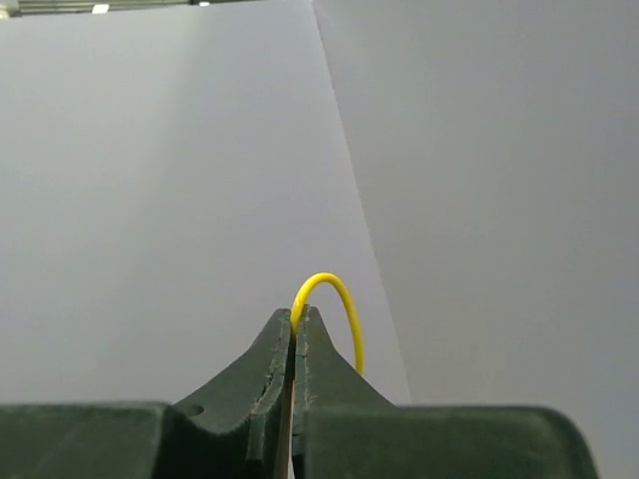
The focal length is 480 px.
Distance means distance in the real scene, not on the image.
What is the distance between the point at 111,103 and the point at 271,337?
0.677 metres

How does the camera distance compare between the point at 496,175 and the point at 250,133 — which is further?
the point at 250,133

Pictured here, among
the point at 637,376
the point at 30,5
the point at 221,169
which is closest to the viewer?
the point at 637,376

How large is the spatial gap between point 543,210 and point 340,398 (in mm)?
575

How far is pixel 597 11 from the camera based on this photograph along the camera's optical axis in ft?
1.518

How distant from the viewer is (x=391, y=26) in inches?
27.61

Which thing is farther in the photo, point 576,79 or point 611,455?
point 611,455

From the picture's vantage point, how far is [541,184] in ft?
1.892

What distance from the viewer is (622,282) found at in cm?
53.2

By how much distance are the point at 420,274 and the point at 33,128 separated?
617 mm

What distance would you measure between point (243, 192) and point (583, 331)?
1.725 ft

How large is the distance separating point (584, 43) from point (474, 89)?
14.7 centimetres

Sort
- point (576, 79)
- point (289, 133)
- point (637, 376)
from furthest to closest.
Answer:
point (289, 133), point (637, 376), point (576, 79)

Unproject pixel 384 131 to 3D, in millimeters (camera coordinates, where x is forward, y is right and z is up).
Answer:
(783, 105, 173)

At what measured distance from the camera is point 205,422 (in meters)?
0.066

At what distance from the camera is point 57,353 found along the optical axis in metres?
0.639

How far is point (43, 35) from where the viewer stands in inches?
25.61

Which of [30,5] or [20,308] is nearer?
[20,308]

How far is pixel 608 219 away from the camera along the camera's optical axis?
1.721 ft

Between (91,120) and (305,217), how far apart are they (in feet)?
1.188

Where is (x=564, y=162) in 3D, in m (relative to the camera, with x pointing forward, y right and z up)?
(0.544, 0.276, 0.087)

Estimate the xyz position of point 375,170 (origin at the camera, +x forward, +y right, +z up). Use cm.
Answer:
(83.0, 9.7, 11.7)

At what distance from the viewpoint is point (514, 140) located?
0.588 meters
